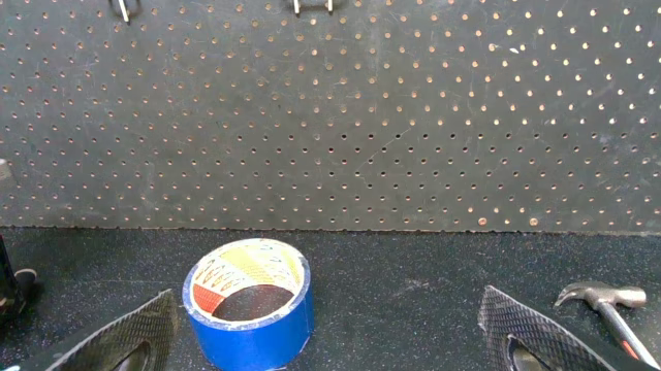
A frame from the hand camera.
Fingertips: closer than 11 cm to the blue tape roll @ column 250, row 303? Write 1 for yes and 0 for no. 0
